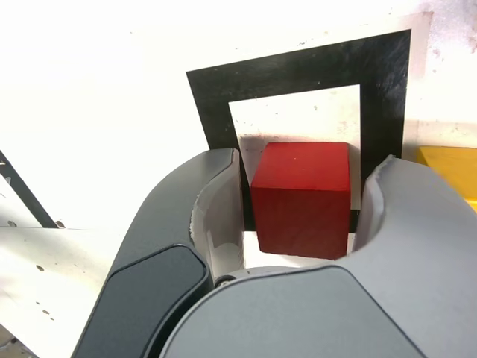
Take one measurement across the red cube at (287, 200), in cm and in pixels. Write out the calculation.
Real span ≈ 3.8 cm
Endpoints: (252, 200), (350, 200)
Span in pixels = 350 - 252 = 98 px
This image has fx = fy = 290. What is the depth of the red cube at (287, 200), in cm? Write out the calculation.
Distance = focal length × real span / span in pixels = 290 × 3.8 / 98 = 11.2 cm
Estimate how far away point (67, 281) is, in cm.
31.5
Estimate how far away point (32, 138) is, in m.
0.200
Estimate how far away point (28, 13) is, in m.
0.147
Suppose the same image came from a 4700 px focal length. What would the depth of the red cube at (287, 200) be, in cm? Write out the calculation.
Distance = focal length × real span / span in pixels = 4700 × 3.8 / 98 = 182.2 cm
